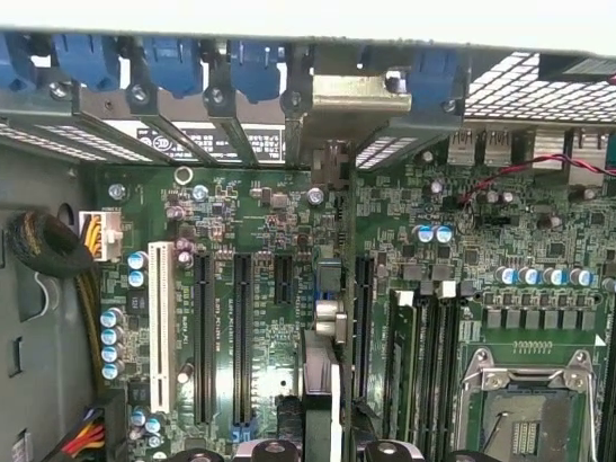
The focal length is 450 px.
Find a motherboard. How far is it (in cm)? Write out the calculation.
Pixel: (462, 301)
Edges: (106, 345), (613, 334)
Size in the image = √((613 - 106)² + (345 - 334)²) = 507 px
Physical size ≈ 27.2 cm
Distance = focal length · physical size / size in the image = 450 · 27.2 / 507 = 24.1 cm
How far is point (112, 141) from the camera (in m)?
0.16
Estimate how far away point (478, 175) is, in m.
0.23
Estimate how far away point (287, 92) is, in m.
0.12
